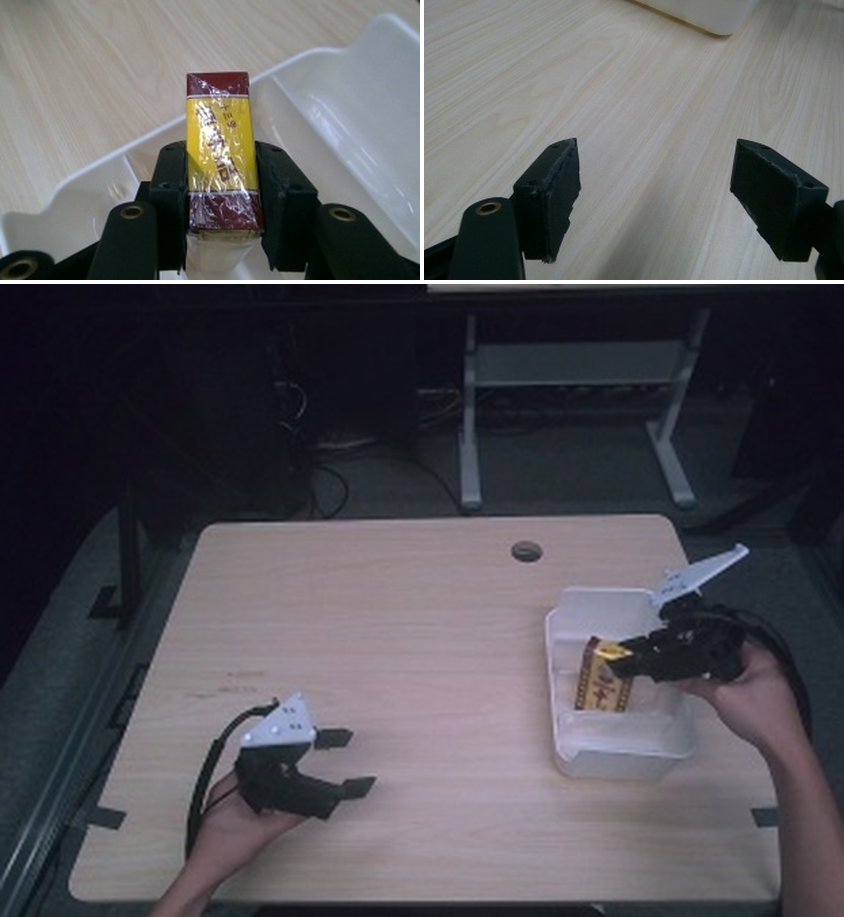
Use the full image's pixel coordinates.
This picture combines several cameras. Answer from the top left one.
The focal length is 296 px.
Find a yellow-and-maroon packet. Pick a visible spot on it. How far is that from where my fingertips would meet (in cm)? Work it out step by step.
Where the fingertips would meet: at (213, 160), depth ≈ 11.2 cm
Yellow-and-maroon packet: at (222, 158), depth ≈ 8.9 cm
Forward = object depth - fingertip depth = 8.9 - 11.2 = -2.3 cm
Right of the fingertips ≈ 0.1 cm
Down from the fingertips ≈ -0.2 cm
Distance = √(forward² + right² + down²) = √((-2.3)² + 0.1² + (-0.2)²) = 2.3 cm
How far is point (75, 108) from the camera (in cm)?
26.6
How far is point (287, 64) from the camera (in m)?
0.20
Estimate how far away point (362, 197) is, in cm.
21.1
